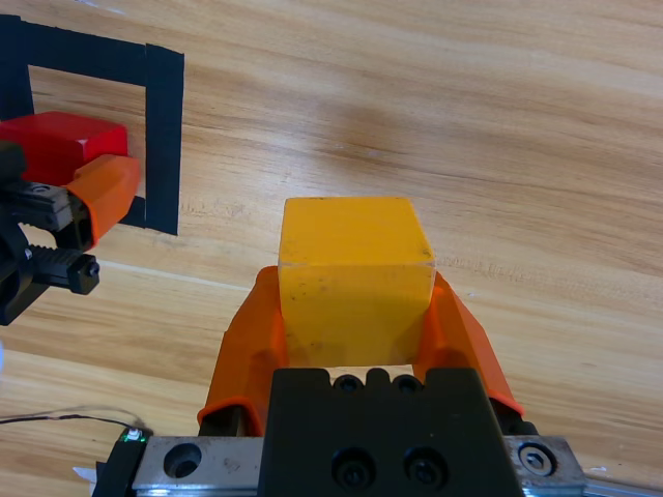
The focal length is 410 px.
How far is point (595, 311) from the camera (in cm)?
25.7
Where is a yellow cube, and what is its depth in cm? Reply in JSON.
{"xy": [355, 263], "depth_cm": 10.9}
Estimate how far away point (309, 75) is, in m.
0.206
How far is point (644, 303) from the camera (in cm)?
25.3
